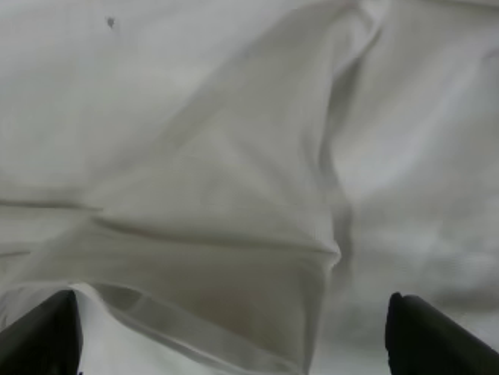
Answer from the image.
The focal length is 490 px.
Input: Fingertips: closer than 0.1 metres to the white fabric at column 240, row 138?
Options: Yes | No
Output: Yes
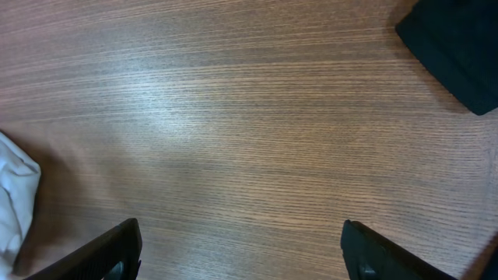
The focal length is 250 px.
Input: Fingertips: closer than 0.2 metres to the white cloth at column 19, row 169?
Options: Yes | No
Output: No
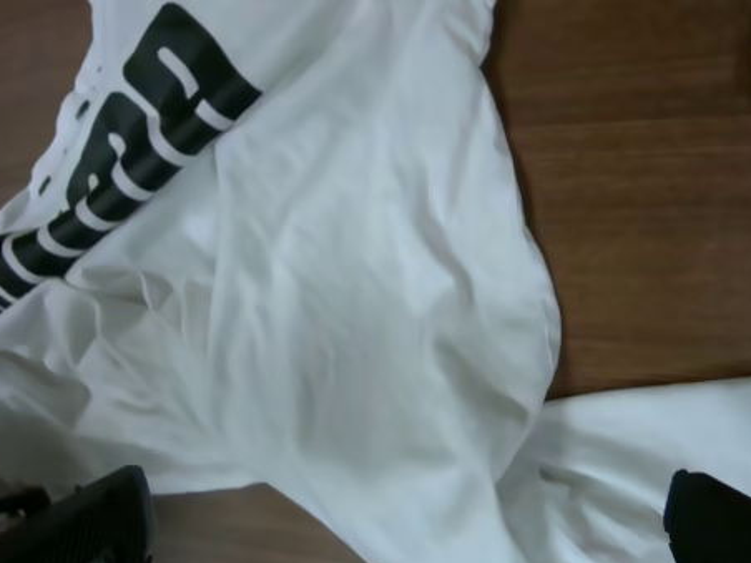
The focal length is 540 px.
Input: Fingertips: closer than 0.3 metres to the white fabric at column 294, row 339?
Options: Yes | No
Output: Yes
